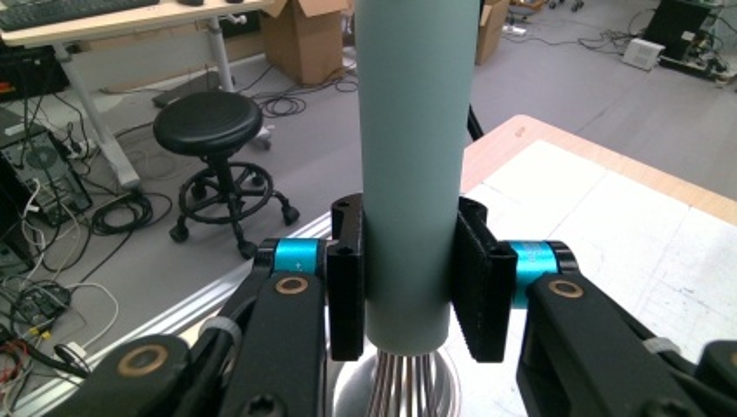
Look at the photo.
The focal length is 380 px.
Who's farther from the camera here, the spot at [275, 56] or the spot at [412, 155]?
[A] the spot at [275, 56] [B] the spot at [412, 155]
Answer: [A]
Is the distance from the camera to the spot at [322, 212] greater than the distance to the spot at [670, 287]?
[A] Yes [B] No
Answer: [A]
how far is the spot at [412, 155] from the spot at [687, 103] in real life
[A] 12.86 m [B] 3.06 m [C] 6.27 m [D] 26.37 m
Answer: [B]
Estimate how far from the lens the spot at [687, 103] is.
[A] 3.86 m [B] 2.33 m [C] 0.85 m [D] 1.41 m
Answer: [B]
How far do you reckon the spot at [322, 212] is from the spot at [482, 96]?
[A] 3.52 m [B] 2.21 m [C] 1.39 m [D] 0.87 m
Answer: [C]
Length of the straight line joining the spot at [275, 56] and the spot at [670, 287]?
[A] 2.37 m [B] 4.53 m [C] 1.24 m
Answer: [A]
